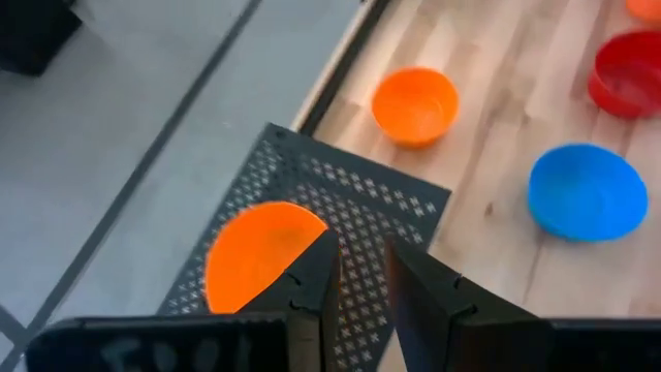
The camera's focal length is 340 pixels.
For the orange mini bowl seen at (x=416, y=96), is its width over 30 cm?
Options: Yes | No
No
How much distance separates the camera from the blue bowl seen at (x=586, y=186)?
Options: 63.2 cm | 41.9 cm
41.9 cm
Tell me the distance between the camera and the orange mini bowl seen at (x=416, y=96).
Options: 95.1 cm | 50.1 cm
50.1 cm
